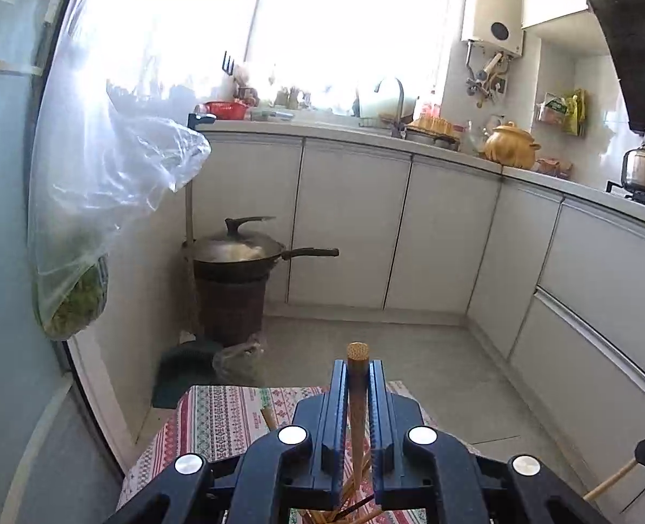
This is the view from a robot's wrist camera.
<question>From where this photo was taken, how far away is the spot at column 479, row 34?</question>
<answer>about 131.3cm</answer>
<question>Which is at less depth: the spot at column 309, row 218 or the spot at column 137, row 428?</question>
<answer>the spot at column 137, row 428</answer>
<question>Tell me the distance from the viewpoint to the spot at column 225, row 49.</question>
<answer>about 119.5cm</answer>
